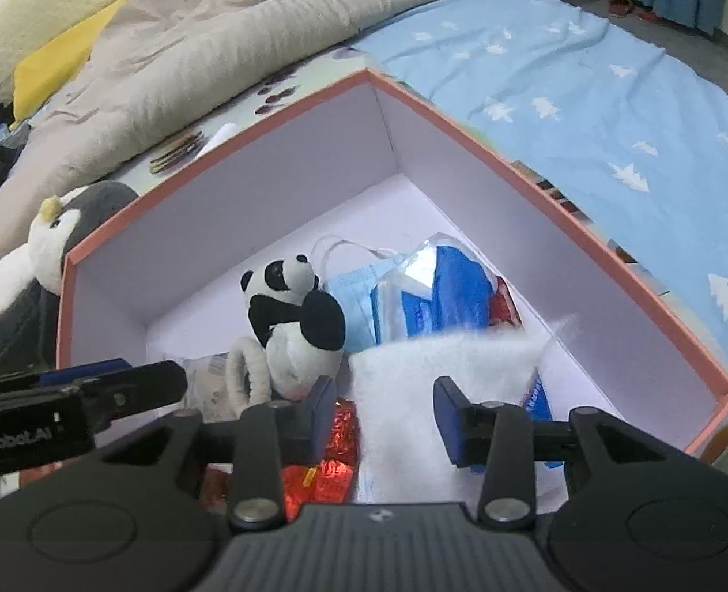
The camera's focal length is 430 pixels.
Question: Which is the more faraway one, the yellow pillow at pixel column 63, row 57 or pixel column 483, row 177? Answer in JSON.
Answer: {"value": "yellow pillow at pixel column 63, row 57"}

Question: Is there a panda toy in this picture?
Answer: Yes, there is a black and white panda toy.

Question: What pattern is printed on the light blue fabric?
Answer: Small white trees

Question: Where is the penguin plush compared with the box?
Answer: The penguin plush is next to the box, just outside its left side.

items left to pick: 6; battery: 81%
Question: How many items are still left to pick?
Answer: There are 6 items left to pick.

